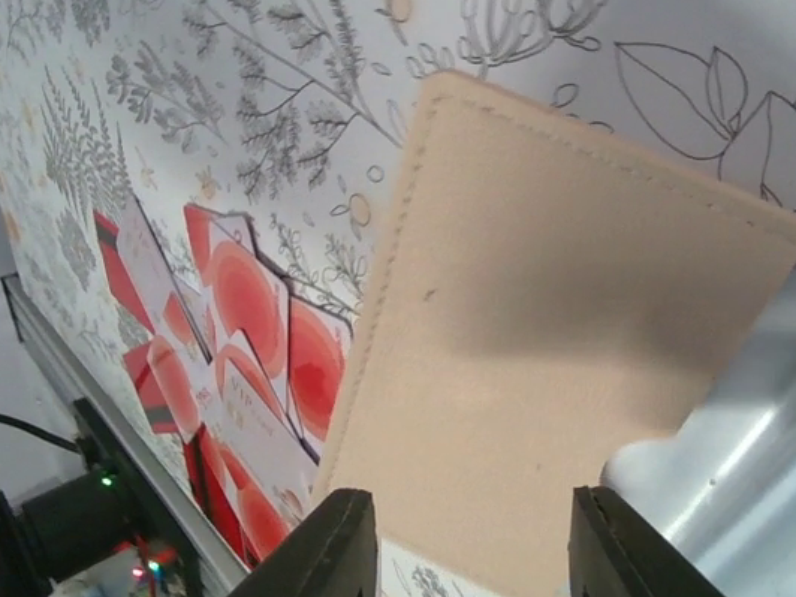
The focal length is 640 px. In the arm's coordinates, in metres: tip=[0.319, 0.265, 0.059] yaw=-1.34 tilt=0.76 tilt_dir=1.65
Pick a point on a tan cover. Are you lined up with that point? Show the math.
Tan cover: at (582, 271)
Where the gripper would land, going straight down: (589, 445)
Gap right in the picture ≈ 0.001 m
Gap up in the picture ≈ 0.034 m
Picture right, in the arm's axes = (cos(yaw), sin(yaw)) = (cos(-1.34), sin(-1.34)) = (0.229, -0.973)
Picture up, in the arm's axes = (-sin(yaw), cos(yaw)) = (0.973, 0.229)
Move = gap right * picture right + gap up * picture up = 0.001 * (0.229, -0.973) + 0.034 * (0.973, 0.229) = (0.033, 0.007) m
Target = tip + move = (0.319, 0.265) + (0.033, 0.007) = (0.352, 0.272) m
Length of the move = sqrt(0.033^2 + 0.007^2) = 0.034 m
Lined up (within 0.02 m)? 0.034 >= 0.02, so no
